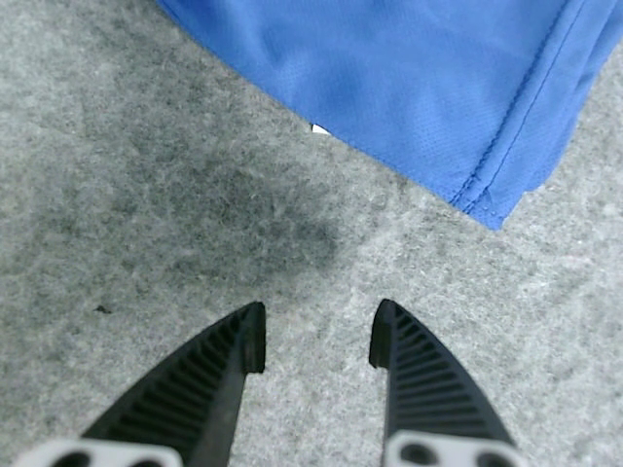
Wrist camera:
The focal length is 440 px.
[request] What's the depth of the spot at pixel column 452, row 259 in this frame (cm)?
[reply] 16.0
[request] Estimate the real-world distance between the spot at pixel column 520, row 332 and the spot at pixel column 48, row 237. I need it in cm.
[reply] 16.9
[request] Depth reading at the spot at pixel column 493, row 304 (cm)?
[reply] 15.9
[request] Camera-to-spot at pixel column 48, row 237 range (cm)?
[reply] 15.3
